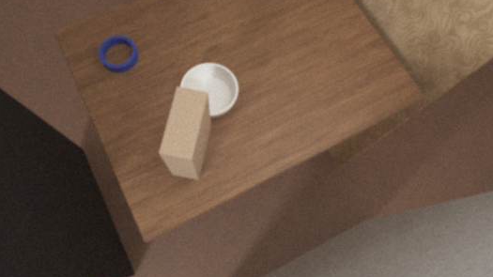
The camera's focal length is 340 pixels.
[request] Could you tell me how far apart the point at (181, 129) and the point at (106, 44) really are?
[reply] ~39.3 centimeters.
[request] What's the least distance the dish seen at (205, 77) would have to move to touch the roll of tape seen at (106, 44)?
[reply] ~14.5 centimeters.
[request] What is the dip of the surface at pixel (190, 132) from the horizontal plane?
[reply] ~0 deg.
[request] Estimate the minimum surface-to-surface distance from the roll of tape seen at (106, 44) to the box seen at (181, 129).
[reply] ~20.2 centimeters.
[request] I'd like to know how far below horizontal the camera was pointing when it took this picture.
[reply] ~71 deg.
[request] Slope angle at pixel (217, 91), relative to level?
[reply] ~0 deg.
